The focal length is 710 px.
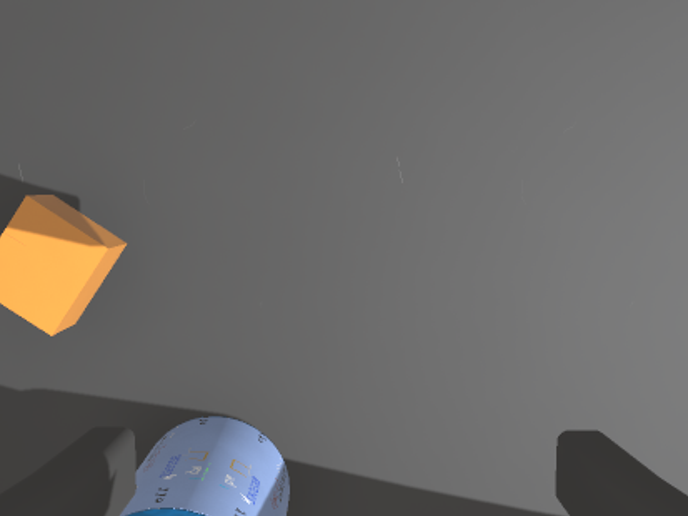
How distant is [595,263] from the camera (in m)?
0.349

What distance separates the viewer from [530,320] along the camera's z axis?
0.351m

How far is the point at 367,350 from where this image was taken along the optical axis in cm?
35.2

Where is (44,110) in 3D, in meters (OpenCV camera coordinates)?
(-0.143, -0.070, 0.339)

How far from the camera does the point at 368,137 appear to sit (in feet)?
1.121

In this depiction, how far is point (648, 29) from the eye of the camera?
33.8 centimetres

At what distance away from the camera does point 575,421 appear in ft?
1.170

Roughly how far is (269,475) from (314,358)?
0.203ft

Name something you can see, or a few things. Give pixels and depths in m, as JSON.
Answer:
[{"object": "block", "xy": [49, 263], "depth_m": 0.316}]

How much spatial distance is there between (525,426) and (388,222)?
0.408 ft

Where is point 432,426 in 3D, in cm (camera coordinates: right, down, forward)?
(4.4, 8.5, 35.6)

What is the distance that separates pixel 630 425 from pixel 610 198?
11.5 centimetres

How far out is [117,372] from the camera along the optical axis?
0.351 meters

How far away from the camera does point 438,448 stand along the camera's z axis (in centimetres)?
35.7
